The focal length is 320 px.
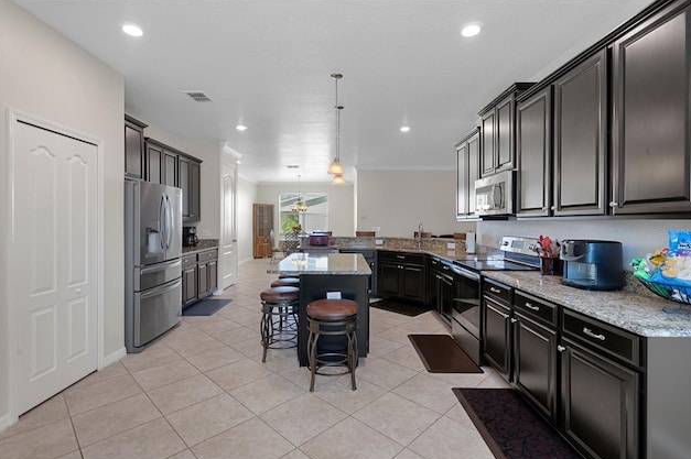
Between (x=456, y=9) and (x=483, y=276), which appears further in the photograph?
(x=483, y=276)

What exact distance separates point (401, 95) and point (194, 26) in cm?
224

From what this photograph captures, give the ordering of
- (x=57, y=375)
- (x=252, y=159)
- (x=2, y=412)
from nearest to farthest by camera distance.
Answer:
(x=2, y=412) < (x=57, y=375) < (x=252, y=159)

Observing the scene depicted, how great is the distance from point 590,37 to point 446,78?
1181mm

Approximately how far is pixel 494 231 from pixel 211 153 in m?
5.04

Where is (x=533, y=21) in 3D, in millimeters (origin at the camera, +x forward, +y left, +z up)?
(2365, -1375, 1519)

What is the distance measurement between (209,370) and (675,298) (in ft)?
11.0

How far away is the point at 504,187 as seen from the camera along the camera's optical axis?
3.18m

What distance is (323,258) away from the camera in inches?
147

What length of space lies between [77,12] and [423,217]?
7.56m

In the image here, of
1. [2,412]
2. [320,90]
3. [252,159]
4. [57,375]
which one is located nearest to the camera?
[2,412]

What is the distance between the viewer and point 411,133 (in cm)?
548

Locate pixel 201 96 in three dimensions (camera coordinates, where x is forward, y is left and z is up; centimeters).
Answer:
(386, 172, 159)

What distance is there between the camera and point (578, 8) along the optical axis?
7.26ft

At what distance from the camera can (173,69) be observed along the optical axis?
10.4 feet

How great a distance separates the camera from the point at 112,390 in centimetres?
263

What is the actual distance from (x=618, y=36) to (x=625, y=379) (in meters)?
1.92

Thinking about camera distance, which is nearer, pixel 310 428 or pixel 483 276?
pixel 310 428

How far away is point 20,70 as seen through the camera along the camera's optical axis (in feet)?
7.34

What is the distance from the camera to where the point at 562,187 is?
243 centimetres

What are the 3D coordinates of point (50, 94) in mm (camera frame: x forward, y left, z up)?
(2469, 2259, 1036)

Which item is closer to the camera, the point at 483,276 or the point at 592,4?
the point at 592,4

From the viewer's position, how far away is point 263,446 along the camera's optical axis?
196 cm
